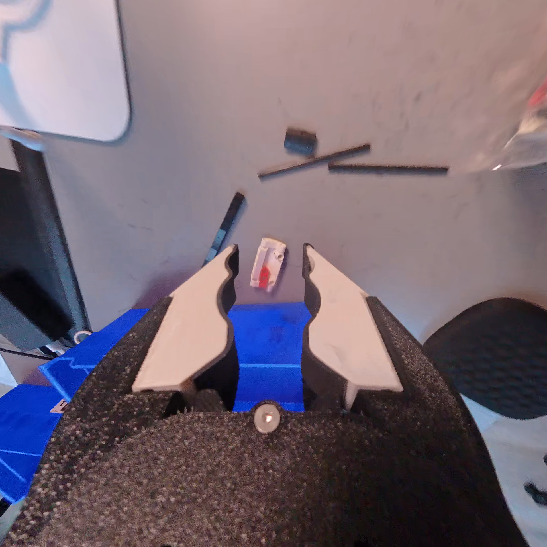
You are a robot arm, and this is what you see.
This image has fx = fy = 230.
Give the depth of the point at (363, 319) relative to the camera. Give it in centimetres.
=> It's about 8.4 cm away.
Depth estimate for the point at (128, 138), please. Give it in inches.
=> It's 8.1 in away.
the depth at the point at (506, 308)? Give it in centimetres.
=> I'd say 22.1 cm.
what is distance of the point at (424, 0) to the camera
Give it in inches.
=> About 5.8 in.
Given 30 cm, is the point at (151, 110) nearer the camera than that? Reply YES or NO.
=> YES
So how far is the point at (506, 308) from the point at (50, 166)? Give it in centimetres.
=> Roughly 46.6 cm in a straight line.
